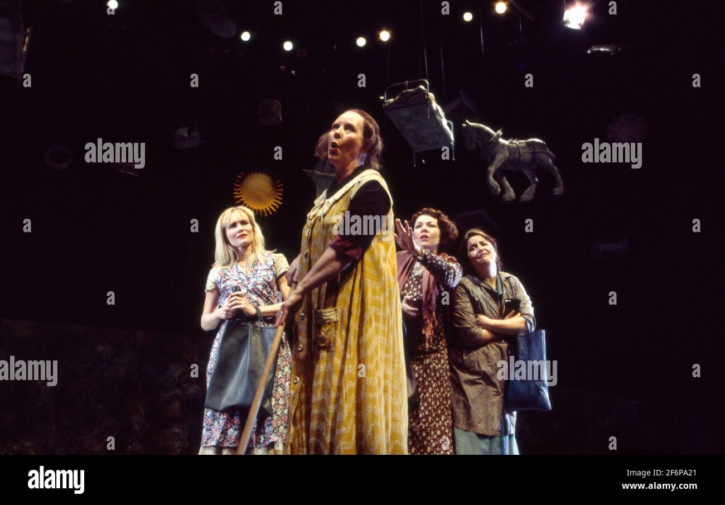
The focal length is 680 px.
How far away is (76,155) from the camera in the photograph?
4.93 m

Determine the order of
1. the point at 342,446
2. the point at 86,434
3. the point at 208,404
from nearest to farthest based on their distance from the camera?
1. the point at 342,446
2. the point at 208,404
3. the point at 86,434

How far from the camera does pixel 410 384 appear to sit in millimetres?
3428

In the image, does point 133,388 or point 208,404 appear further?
point 133,388

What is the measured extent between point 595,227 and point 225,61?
3.00 m

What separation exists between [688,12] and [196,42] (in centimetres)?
352

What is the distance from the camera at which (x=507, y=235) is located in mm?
4746

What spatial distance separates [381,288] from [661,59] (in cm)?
334

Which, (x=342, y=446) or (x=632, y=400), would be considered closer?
(x=342, y=446)

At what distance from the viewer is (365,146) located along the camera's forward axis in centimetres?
291

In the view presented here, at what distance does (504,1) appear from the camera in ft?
16.1

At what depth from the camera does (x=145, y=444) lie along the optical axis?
15.1ft

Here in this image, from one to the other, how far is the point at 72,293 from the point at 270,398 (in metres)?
2.26

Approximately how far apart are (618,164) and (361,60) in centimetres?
204

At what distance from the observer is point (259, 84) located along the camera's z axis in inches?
203

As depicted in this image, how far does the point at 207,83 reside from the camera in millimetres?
5148

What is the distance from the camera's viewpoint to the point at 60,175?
491cm

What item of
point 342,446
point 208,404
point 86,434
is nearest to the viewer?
point 342,446

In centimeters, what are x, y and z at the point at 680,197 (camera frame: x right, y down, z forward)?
(222, -38, 471)

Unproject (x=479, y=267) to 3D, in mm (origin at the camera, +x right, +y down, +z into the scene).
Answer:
(662, 85, 3828)

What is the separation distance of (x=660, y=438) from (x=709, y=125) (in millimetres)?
2178

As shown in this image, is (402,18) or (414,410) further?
(402,18)

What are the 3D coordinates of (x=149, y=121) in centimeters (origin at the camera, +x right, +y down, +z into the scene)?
(-160, -98, 507)
